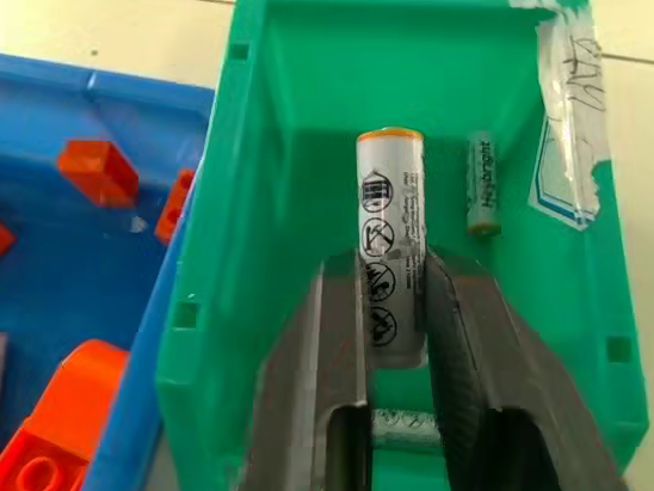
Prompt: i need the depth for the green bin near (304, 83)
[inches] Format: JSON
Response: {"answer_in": 7.6}

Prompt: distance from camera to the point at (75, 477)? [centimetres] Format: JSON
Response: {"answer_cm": 15.6}

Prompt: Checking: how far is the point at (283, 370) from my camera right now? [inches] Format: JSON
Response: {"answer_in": 2.5}

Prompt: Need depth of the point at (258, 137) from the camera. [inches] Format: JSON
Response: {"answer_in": 6.3}

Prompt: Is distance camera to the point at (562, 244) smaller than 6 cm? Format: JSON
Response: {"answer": false}

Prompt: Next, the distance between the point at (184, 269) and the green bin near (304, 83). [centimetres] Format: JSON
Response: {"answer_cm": 10.7}

